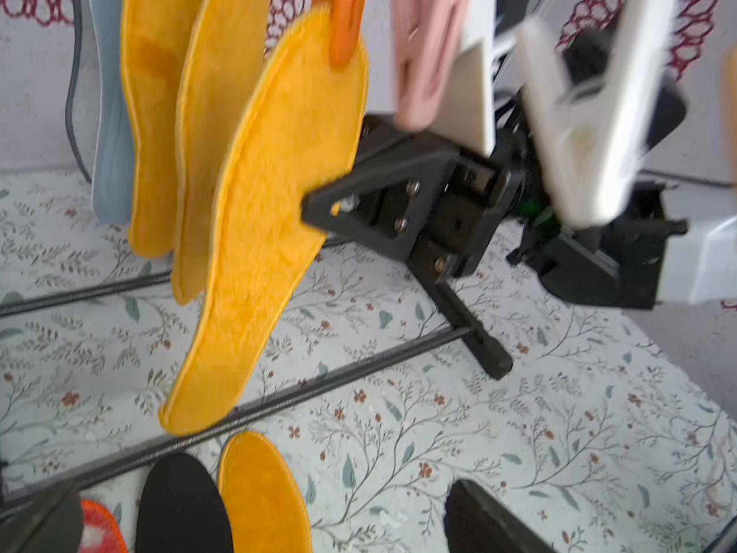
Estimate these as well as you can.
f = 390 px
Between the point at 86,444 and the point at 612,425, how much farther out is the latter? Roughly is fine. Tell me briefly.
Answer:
31 cm.
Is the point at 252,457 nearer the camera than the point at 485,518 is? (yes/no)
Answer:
no
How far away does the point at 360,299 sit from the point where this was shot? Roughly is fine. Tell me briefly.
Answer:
Maybe 54 cm.
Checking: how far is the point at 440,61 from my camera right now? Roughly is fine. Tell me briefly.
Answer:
Estimated at 17 cm.
